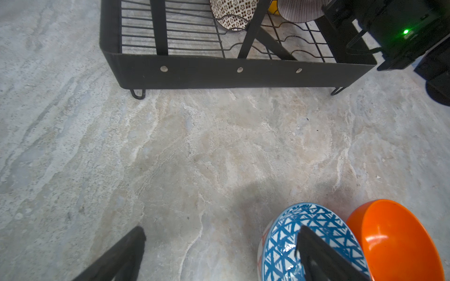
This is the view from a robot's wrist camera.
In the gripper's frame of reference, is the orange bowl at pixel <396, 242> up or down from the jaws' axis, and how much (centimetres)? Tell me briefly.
Move the gripper 11.5 centimetres down.
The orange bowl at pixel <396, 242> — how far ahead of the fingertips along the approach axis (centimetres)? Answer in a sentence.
The along-axis distance from the fingertips to the orange bowl at pixel <396, 242> works out to 6.7 centimetres.
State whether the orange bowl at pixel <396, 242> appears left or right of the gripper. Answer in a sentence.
In this image, the orange bowl at pixel <396, 242> sits on the gripper's right.
